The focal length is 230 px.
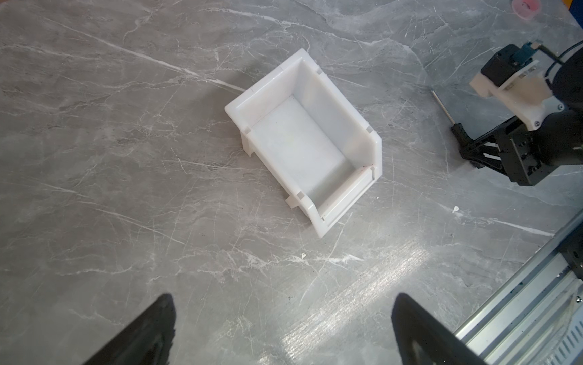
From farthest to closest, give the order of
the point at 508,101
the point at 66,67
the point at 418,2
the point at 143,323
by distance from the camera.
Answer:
the point at 418,2 > the point at 66,67 > the point at 508,101 > the point at 143,323

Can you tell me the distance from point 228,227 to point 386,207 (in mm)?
225

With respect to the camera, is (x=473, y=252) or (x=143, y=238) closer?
(x=143, y=238)

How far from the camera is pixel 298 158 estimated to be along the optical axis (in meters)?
0.324

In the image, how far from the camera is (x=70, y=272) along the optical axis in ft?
0.880

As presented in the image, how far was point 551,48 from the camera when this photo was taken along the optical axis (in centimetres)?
42.1

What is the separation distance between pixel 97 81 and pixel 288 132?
0.904ft

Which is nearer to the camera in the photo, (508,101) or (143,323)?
(143,323)

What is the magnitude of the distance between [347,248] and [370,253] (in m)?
0.033

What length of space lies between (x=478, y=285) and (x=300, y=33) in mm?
445

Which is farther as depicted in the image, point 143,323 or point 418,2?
point 418,2

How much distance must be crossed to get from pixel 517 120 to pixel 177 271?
460 millimetres

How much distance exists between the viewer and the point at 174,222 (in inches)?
11.51

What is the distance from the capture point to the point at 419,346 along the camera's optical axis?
0.082 m

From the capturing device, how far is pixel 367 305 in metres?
0.305

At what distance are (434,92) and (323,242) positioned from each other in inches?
11.67

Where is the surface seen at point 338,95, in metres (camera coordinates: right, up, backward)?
(0.056, 0.097, -0.268)

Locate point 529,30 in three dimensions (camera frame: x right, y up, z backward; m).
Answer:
(0.445, 0.267, -0.423)

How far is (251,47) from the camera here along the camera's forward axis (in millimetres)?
348

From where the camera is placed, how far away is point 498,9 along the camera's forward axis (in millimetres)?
423

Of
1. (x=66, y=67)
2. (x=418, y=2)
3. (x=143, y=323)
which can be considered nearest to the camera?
(x=143, y=323)

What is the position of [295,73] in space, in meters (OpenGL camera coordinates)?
(0.005, 0.130, -0.287)

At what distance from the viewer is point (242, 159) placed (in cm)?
31.7
